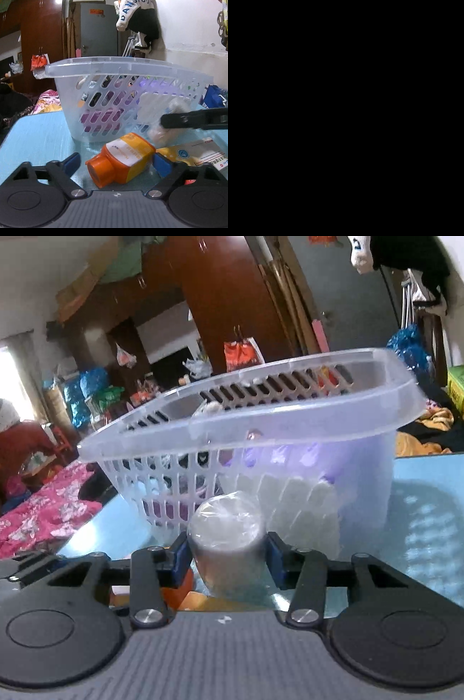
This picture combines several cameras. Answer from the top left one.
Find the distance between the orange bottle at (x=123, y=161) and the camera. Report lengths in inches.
around 5 inches
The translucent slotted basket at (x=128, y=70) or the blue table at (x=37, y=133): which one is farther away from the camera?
the blue table
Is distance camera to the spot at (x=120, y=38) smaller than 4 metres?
yes
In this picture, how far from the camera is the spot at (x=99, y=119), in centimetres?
around 20 centimetres
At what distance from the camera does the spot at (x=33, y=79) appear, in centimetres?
around 204 centimetres
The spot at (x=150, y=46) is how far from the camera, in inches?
around 53 inches
